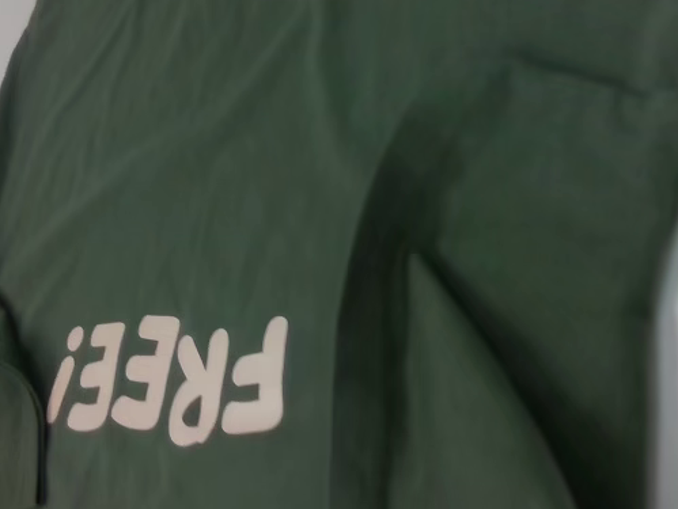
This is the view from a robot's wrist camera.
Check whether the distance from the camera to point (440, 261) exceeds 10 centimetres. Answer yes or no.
yes
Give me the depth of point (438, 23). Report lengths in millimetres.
333
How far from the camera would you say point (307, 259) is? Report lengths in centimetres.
34.0
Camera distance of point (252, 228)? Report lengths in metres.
0.371
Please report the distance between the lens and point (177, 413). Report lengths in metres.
0.365
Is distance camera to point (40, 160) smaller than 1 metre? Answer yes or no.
yes
